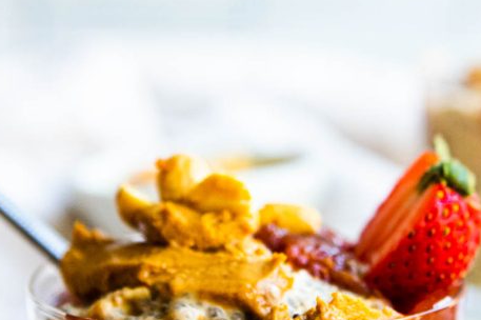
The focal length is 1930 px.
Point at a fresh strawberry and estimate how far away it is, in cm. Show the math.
Pixel: (424, 231)
Endpoints: (394, 304), (455, 159)
Apparent size = sqrt((455 - 394)^2 + (304 - 159)^2) = 157 px
Actual size ≈ 3.2 cm
Distance = focal length * actual size / apparent size = 1930 * 3.2 / 157 = 39.3 cm
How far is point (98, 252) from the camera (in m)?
0.393
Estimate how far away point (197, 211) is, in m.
0.385
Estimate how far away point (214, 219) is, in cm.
38.3
